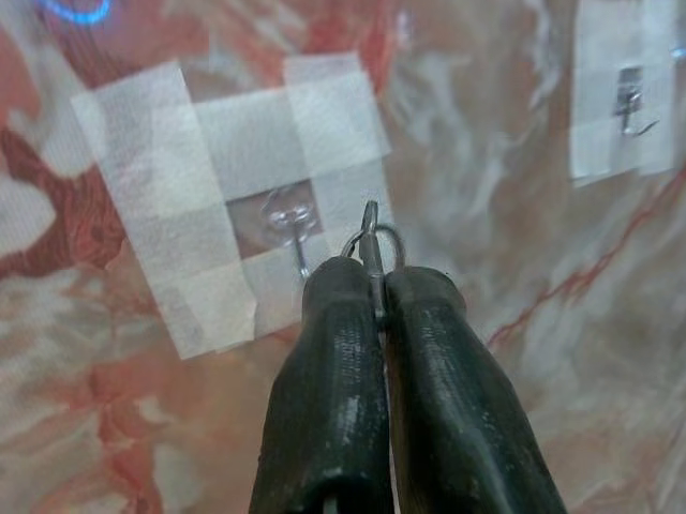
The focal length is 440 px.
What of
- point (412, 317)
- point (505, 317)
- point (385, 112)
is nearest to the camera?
point (412, 317)

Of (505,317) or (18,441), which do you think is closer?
(18,441)

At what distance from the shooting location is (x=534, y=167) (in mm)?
229

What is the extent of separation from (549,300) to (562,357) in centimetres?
4.8

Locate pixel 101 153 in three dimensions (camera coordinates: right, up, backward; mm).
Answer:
(-80, 34, -141)

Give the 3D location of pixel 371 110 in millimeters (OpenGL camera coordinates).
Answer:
(10, 60, -179)

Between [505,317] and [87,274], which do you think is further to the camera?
[505,317]

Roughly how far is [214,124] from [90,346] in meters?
0.09

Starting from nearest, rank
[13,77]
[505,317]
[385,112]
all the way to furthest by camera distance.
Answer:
[13,77]
[385,112]
[505,317]

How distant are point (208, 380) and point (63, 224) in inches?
3.14

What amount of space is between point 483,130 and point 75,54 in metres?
0.17

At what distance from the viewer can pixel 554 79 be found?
22.0 centimetres

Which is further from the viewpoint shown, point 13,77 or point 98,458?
point 98,458

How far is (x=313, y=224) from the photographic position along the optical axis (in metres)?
0.18

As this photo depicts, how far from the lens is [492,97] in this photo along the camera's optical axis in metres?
0.20

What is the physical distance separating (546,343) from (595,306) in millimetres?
47

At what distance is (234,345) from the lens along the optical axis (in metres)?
0.18

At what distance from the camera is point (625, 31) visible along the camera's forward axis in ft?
0.77

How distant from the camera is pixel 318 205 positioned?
17.8 cm

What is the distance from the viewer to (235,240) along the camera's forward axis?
0.17m

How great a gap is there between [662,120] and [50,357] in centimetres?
34.2

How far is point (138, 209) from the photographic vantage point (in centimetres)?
15.0

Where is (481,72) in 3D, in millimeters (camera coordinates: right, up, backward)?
(61, 85, -199)
